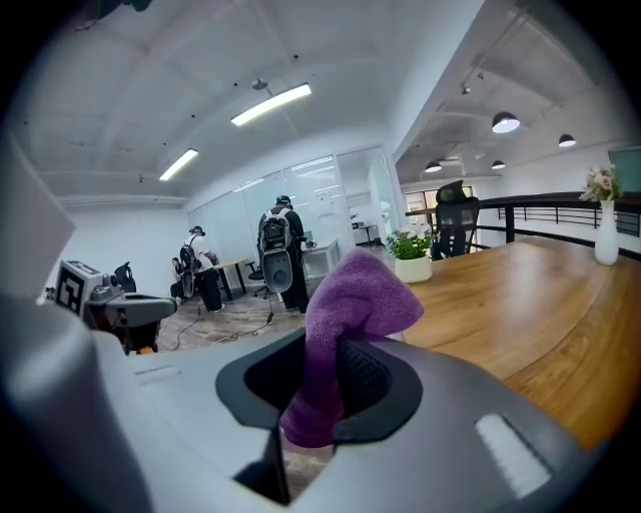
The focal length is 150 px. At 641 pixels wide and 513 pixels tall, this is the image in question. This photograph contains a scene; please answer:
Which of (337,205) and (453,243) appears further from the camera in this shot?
(337,205)

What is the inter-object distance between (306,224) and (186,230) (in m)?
3.776

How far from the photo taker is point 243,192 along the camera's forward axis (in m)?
3.122

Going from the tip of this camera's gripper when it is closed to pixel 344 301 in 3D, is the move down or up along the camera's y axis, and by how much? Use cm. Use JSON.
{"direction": "up", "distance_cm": 2.2}

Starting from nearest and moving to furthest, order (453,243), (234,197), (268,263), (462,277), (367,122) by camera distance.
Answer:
1. (462,277)
2. (453,243)
3. (268,263)
4. (367,122)
5. (234,197)

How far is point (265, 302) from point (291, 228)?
1461 millimetres

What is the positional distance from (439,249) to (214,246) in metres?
4.584

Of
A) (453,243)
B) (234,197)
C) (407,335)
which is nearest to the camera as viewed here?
(407,335)

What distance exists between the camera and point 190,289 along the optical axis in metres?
2.195

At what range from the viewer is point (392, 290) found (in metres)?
0.095

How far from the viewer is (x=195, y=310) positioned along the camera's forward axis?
8.196 ft

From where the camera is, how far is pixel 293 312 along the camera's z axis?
1931mm

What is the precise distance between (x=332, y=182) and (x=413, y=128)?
5.456ft

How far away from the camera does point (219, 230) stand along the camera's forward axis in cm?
341.5

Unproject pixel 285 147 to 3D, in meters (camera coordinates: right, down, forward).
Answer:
(-0.767, -2.266, 2.753)

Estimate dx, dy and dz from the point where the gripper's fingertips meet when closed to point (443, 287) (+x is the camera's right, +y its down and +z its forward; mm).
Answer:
(366, 43, 267)

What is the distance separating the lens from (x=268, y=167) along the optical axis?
2.916 metres

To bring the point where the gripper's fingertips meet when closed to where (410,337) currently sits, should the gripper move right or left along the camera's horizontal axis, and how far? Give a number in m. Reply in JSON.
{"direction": "right", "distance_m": 0.181}

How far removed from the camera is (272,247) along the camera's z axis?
158.0 centimetres

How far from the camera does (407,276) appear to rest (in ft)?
1.537

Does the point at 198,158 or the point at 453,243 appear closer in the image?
the point at 453,243

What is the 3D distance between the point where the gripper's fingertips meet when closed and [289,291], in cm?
185.3

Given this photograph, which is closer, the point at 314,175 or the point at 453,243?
the point at 453,243

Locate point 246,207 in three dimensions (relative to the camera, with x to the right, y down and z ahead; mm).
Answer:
(-1729, -1079, 3169)

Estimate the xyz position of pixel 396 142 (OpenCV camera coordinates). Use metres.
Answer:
(1.295, -1.969, 2.131)

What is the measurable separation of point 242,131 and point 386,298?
12.994 feet

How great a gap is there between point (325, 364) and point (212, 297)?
311.7 centimetres
